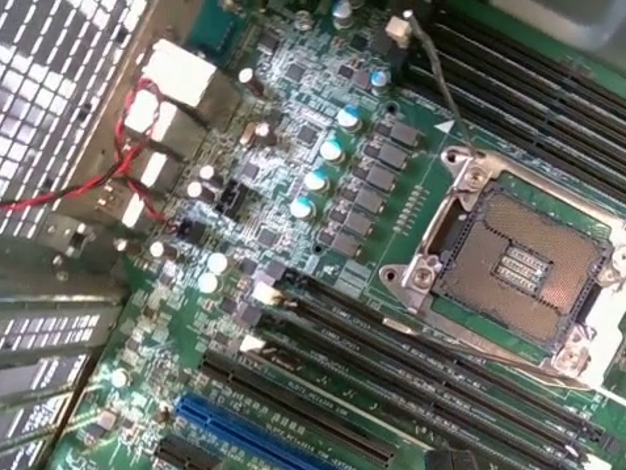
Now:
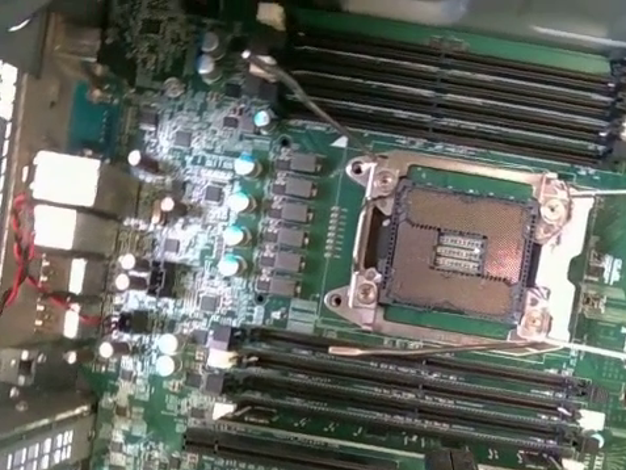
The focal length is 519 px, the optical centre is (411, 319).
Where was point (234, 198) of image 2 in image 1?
[326, 146]
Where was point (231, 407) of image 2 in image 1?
[260, 343]
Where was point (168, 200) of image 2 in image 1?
[264, 126]
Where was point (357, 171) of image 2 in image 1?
[451, 159]
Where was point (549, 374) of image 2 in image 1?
[567, 411]
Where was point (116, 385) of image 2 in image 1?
[152, 286]
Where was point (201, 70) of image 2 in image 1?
[336, 13]
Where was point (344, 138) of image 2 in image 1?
[449, 124]
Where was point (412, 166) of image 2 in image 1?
[505, 172]
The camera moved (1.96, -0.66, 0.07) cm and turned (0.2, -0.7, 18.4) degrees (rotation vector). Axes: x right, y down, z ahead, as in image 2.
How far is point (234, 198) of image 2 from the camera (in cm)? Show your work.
In image 1: (326, 146)
Lens distortion: small
With the camera's turn undone = (326, 146) rotated by (-0.2, 0.7, -18.4) degrees = (283, 183)
Shift in x = 283 - 234 = 49 px
Pixels from centre = 283 - 411 = -128 px
Depth = (focal length * move right - pixels from centre * move ahead) / shift = (519 * 1.96 - (-128) * 0.07) / 49 = (1017.24 - (-8.96)) / 49 = 1026.2 / 49 = 20.9 cm
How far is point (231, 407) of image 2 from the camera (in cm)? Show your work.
In image 1: (260, 343)
Lens distortion: small
With the camera's turn undone = (260, 343) rotated by (-0.2, 0.7, -18.4) degrees = (282, 390)
Shift in x = 282 - 231 = 51 px
Pixels from centre = 282 - 411 = -129 px
Depth = (focal length * move right - pixels from centre * move ahead) / shift = (519 * 1.96 - (-129) * 0.07) / 51 = (1017.24 - (-9.03)) / 51 = 1026.27 / 51 = 20.1 cm
